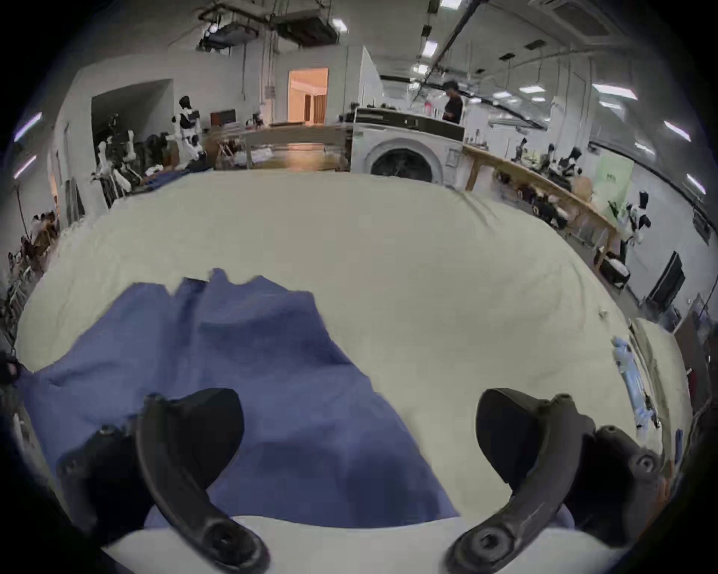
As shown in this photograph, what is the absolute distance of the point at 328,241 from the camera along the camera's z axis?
318mm

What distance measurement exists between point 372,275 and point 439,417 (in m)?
0.178

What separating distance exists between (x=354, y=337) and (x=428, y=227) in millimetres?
284

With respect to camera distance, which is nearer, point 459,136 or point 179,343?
point 179,343

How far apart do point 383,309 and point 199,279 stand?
0.793 ft

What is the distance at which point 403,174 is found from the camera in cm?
107.1

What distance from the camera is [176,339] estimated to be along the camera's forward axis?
0.484 ft

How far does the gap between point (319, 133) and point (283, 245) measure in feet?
3.702

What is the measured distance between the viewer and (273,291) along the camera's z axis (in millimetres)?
218

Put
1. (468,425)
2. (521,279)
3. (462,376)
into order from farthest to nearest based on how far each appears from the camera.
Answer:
(521,279) > (462,376) > (468,425)

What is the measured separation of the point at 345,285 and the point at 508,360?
20.6cm

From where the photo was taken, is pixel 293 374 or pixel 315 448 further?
pixel 293 374

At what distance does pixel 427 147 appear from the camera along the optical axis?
0.906 meters

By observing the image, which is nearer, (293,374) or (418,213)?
(293,374)

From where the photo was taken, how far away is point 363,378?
164mm

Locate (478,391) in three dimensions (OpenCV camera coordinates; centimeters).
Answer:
(11.1, 9.7, 16.1)

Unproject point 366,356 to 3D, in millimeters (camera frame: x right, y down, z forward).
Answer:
(7, 62, 185)

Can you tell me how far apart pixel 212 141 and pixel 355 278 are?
485.4 cm

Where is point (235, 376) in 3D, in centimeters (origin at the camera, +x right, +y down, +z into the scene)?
(-10.2, 7.3, 14.6)

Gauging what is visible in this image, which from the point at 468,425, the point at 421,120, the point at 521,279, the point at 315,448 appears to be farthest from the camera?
the point at 421,120

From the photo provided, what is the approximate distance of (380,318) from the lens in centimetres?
21.8

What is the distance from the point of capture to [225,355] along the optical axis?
154 mm

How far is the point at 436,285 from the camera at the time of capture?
0.265 m
